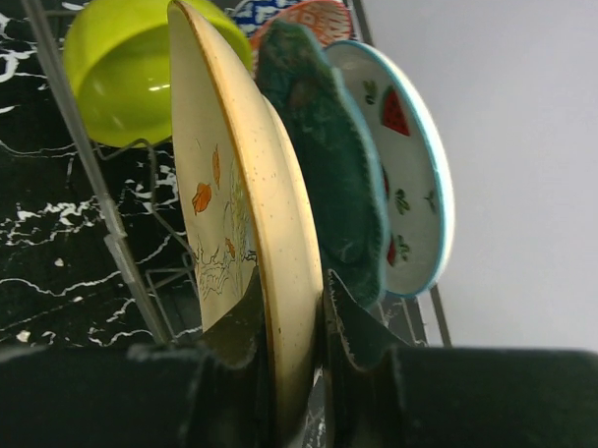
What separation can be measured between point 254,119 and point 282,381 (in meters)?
0.064

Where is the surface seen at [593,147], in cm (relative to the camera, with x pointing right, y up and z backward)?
(29.0, 7.5, -37.0)

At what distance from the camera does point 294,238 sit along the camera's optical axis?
9.6cm

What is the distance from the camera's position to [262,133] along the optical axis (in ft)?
0.319

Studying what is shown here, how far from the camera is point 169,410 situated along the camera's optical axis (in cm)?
3.2

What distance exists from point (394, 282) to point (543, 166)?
229 millimetres

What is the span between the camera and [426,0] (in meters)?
0.440

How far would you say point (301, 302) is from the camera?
0.095 meters

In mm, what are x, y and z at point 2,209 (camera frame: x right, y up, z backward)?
(-185, 9, -240)

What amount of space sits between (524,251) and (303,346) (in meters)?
0.440

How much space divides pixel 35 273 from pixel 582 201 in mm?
489

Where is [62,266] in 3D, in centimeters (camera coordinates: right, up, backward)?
(-15.9, -2.9, -26.0)

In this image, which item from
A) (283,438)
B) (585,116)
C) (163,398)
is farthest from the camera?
(585,116)

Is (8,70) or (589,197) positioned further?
(589,197)

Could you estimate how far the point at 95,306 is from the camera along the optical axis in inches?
10.72

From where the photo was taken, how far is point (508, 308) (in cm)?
48.1

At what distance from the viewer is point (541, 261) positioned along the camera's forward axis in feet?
1.433

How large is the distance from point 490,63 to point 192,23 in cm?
40.3

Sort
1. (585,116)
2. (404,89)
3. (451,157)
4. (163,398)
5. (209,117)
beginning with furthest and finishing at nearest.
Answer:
1. (451,157)
2. (585,116)
3. (404,89)
4. (209,117)
5. (163,398)

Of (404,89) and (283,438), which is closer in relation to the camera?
(283,438)

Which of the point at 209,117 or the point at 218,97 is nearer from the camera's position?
the point at 218,97

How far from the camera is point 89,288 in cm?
27.0

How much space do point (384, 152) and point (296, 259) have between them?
0.213 meters
